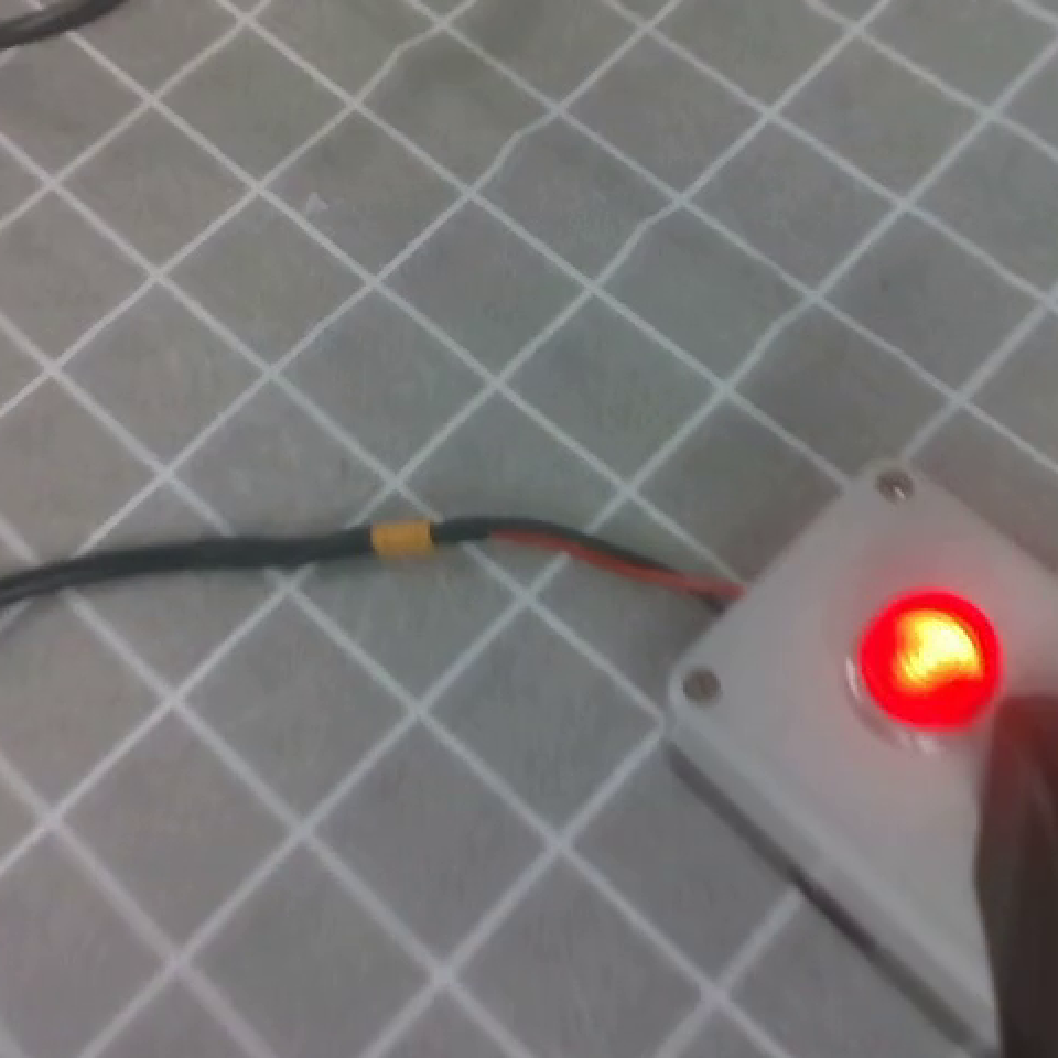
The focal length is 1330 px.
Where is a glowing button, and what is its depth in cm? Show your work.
Location: (929, 651)
Opposite edges: (858, 661), (999, 661)
Apparent size = 999 - 858 = 141 px
True size: about 2.6 cm
Depth = focal length * true size / apparent size = 1330 * 2.6 / 141 = 24.5 cm
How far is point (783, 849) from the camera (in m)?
0.284
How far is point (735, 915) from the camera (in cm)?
31.4
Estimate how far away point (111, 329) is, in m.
0.389
